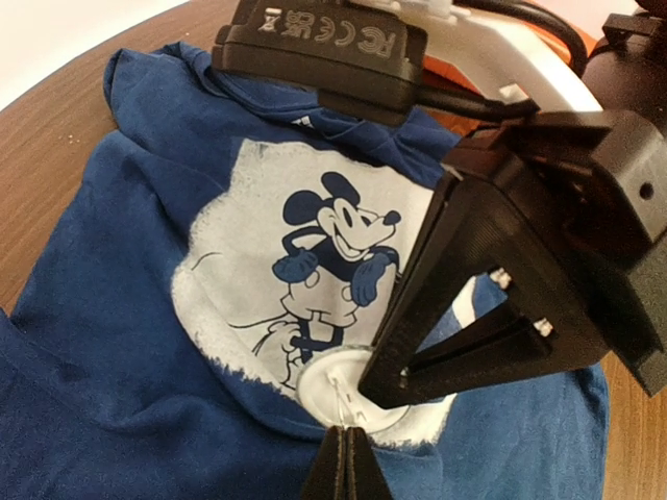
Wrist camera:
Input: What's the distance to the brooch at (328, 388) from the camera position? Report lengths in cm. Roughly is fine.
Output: 12 cm
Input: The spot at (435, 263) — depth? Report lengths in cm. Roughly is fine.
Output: 8 cm
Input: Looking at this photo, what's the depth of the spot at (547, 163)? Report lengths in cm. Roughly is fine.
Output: 6 cm
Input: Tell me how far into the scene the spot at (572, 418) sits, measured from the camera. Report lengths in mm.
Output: 170 mm
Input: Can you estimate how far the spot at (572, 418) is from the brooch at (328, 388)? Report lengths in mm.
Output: 165 mm
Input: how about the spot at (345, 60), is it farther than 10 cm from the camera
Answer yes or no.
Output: no
